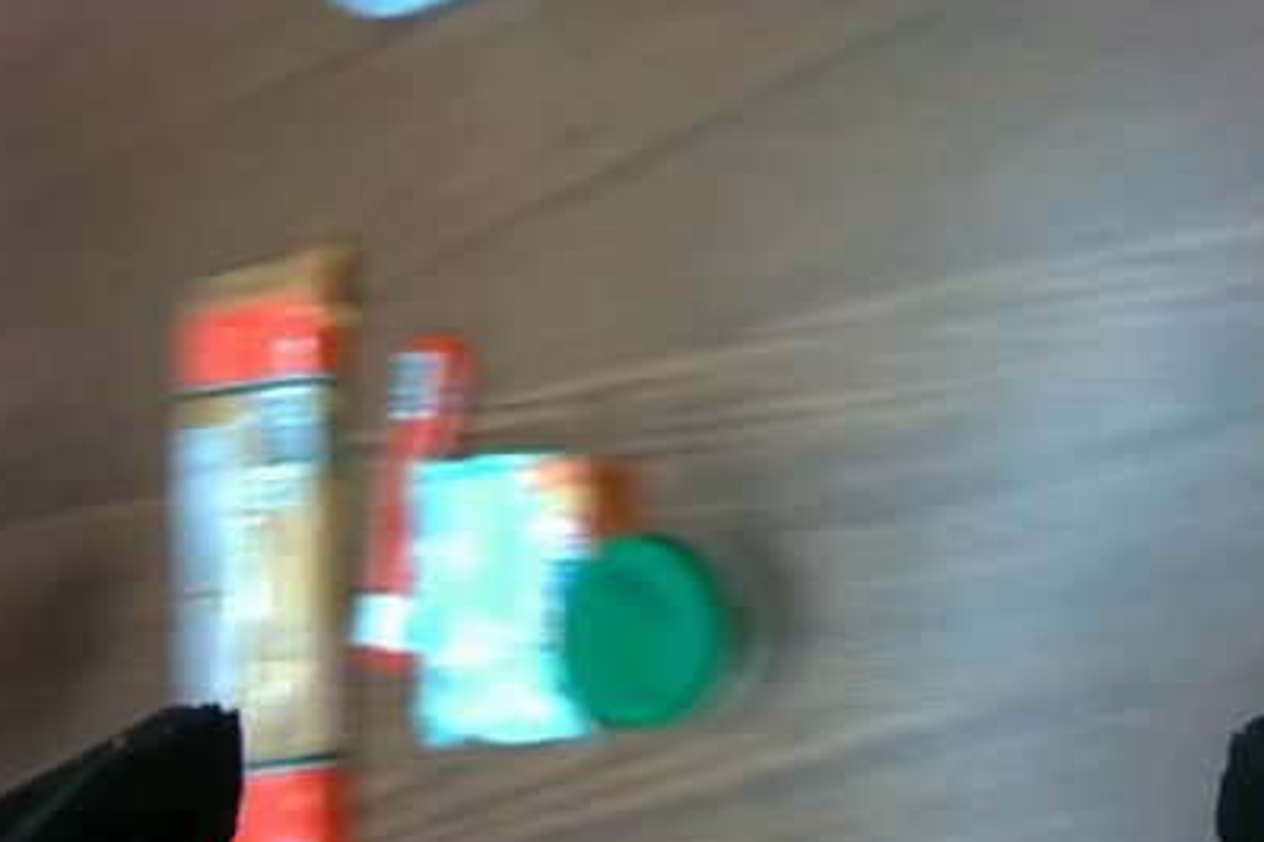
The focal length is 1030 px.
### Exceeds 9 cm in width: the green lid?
No.

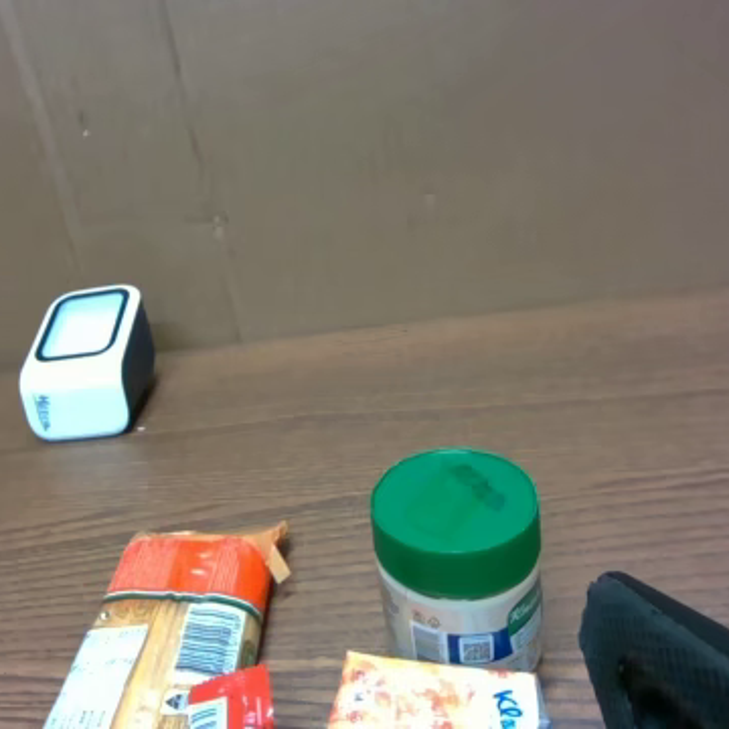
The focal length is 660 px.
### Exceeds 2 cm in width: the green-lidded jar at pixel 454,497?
Yes.

